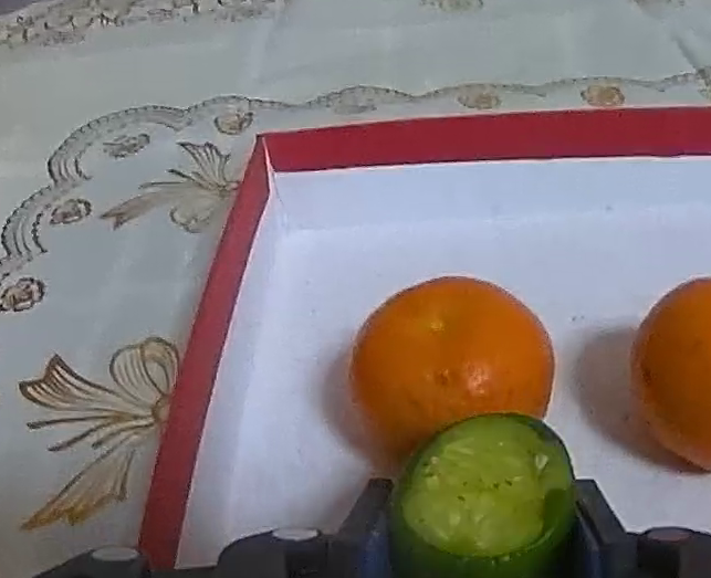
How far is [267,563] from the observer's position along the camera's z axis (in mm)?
96

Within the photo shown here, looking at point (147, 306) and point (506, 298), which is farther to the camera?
point (147, 306)

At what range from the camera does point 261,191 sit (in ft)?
0.819

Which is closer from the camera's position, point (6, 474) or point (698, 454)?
point (698, 454)

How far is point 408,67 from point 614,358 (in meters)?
0.216

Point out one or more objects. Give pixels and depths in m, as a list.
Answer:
- oranges (452, 367): 0.169 m

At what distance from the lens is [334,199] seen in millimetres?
267

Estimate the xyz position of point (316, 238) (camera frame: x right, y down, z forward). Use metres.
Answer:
(-0.013, -0.016, 0.268)

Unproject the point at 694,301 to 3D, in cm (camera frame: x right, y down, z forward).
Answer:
(7.3, 0.3, 16.7)

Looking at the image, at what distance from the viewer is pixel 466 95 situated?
35.1 centimetres

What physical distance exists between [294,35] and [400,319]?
291 mm

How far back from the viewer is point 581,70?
0.365m

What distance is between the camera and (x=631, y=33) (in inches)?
15.77

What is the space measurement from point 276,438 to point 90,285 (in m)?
0.102

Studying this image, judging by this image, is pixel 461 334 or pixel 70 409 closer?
pixel 461 334

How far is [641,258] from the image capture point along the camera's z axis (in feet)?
0.785

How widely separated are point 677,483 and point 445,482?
0.071 m

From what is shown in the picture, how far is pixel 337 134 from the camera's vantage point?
0.848 ft
